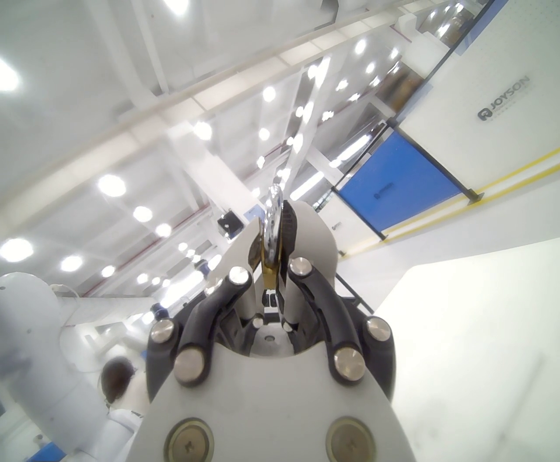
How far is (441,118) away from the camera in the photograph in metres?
1.808

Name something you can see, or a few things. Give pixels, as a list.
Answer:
- brass padlock [271, 262]

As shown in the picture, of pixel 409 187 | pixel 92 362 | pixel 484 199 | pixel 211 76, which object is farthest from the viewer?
pixel 92 362

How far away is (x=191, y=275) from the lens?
247.07 inches

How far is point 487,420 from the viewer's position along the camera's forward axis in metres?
0.218

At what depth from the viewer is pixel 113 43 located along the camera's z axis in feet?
7.443

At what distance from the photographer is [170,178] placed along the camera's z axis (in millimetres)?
4185

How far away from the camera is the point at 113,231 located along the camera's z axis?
412.8cm

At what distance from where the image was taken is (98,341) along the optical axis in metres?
4.584

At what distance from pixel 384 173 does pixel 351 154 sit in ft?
13.006

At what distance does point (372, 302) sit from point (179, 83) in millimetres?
4050

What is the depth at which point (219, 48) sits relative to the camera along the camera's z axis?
316.6cm

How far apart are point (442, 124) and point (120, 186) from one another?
447.0cm

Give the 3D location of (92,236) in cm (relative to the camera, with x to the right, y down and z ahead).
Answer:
(-344.7, 23.1, 386.0)

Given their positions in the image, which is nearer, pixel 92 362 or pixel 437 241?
pixel 437 241

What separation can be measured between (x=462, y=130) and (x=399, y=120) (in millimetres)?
579

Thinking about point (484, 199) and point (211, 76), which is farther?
point (211, 76)

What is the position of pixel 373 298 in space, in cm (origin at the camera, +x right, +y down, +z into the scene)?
(106.5, 80.3, 225.6)
